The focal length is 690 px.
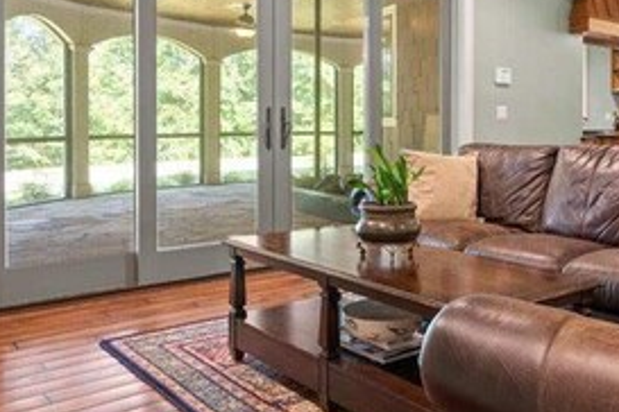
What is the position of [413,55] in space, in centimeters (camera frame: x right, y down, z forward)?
(85, -123, 544)

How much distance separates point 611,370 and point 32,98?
3559 millimetres

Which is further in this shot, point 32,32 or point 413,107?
point 413,107

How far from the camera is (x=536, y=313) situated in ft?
4.11

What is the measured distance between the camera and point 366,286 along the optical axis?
2.23m

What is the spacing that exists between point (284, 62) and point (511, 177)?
5.70ft

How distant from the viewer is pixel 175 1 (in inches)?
168

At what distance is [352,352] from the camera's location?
2.51 meters

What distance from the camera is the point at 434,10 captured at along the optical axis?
5.51 meters

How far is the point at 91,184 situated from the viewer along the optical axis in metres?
4.17

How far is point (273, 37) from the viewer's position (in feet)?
15.0

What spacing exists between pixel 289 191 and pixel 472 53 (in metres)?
2.03

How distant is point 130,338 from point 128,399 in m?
0.72

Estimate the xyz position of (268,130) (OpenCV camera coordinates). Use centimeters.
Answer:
(-25, -52, 463)

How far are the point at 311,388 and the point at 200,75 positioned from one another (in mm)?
2418

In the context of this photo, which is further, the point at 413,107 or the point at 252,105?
the point at 413,107

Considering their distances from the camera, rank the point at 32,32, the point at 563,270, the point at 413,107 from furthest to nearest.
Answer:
the point at 413,107
the point at 32,32
the point at 563,270

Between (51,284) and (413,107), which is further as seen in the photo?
(413,107)

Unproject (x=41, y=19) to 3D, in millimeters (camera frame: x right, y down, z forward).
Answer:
(-1432, -1035, 3907)

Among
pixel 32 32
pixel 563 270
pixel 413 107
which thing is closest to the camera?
pixel 563 270

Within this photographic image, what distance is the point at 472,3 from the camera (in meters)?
5.48

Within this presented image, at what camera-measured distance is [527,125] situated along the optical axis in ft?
19.6

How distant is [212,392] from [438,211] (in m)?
1.70
